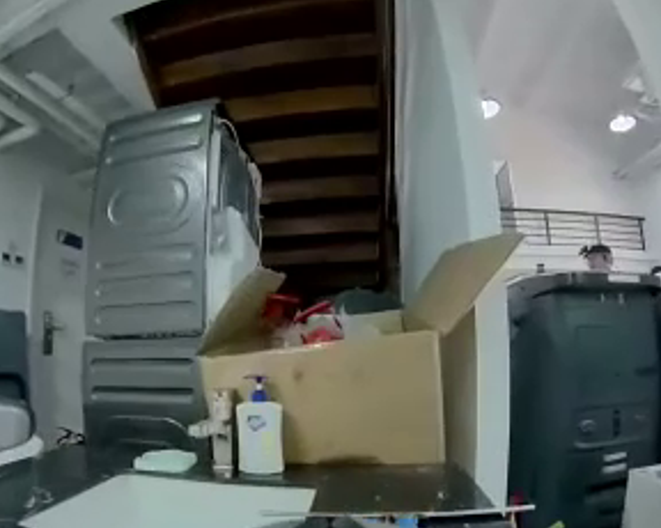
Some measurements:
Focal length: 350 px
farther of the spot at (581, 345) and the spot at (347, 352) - The spot at (581, 345).
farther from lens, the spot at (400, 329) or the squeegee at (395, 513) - The spot at (400, 329).
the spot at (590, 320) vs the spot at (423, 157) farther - The spot at (423, 157).
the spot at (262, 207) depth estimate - 2466 millimetres.
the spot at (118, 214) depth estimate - 1129 millimetres.
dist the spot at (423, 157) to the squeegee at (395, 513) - 1542 millimetres.
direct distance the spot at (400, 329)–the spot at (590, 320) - 632 millimetres.
